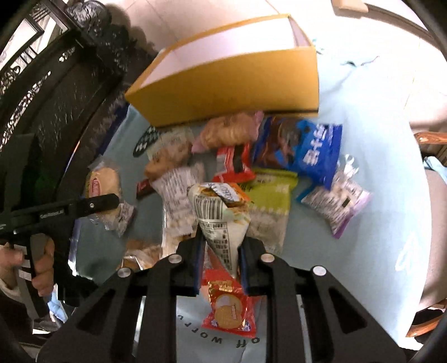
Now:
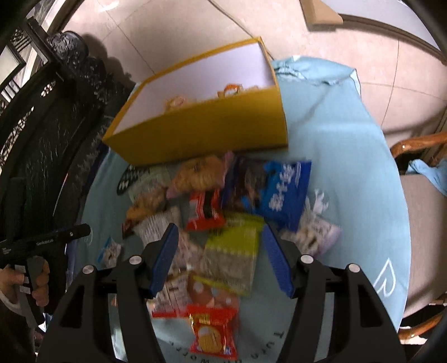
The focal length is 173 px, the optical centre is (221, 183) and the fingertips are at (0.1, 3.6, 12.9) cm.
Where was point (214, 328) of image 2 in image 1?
[235, 297]
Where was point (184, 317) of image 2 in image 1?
[201, 284]
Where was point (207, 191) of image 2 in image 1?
[237, 146]
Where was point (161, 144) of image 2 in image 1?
[189, 99]
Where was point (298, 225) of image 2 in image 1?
[331, 184]
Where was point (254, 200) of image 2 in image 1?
[287, 155]
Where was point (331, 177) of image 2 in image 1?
[360, 144]
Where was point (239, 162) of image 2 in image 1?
[270, 120]
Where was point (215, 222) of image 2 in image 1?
[245, 176]
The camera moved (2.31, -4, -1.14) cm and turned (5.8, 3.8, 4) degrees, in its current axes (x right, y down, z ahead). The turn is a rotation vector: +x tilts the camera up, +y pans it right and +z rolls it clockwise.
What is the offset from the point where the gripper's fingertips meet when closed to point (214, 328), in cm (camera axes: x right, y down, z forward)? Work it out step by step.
Same point in image 1: (235, 297)
Lens distortion: too large to triangulate
Depth ≈ 15.2 cm
Right of the camera ≈ -0.9 cm
Down from the camera ≈ 17.5 cm
Offset = (right, down, depth) - fingertips = (-0.9, 17.5, 15.2) - (0.1, 3.6, 12.9) = (-1.0, 13.9, 2.3) cm
Between the fingers? no
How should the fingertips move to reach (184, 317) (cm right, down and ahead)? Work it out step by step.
Same point in image 1: (201, 284)
Lens distortion: too large to triangulate
Depth ≈ 17.6 cm
Right of the camera ≈ -5.0 cm
Down from the camera ≈ 18.0 cm
Offset = (right, down, depth) - fingertips = (-5.0, 18.0, 17.6) - (0.1, 3.6, 12.9) = (-5.1, 14.4, 4.7) cm
Between the fingers? no
